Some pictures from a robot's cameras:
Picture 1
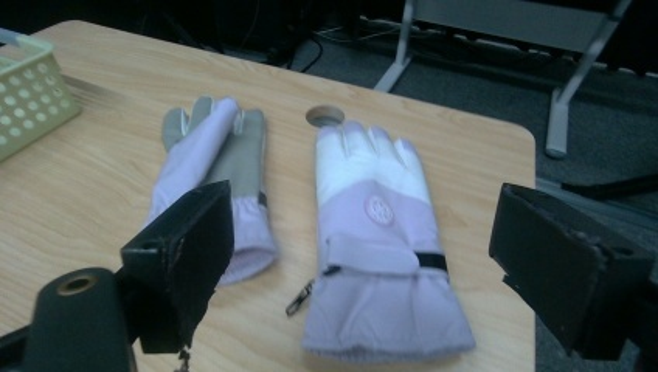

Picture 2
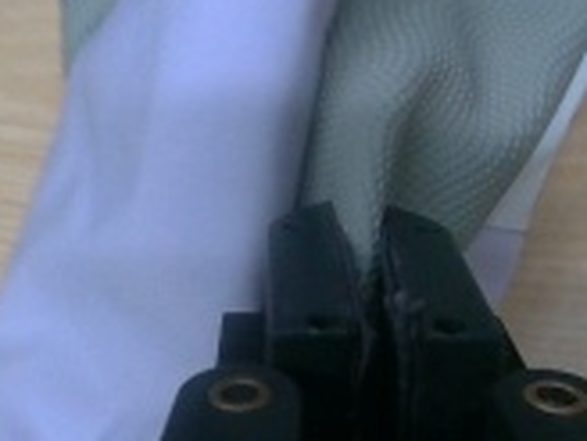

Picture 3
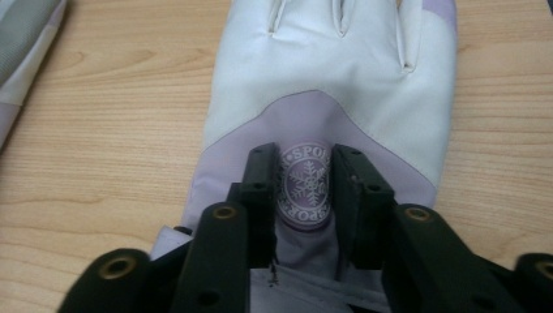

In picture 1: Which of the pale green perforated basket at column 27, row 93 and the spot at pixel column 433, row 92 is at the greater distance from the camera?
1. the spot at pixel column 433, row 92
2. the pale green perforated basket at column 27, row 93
1
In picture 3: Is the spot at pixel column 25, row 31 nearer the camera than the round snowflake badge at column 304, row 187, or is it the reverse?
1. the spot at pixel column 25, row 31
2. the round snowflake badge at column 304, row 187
2
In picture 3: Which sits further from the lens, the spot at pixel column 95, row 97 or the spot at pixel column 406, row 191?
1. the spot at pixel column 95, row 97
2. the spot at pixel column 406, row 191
1
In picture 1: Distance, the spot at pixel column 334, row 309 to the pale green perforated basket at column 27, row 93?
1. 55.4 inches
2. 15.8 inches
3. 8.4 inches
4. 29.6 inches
2
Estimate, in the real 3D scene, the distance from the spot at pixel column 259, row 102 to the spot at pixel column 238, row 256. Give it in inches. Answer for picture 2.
0.8 inches
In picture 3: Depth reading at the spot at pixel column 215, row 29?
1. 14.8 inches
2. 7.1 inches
2
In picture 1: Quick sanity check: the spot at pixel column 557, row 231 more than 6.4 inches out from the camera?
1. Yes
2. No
2
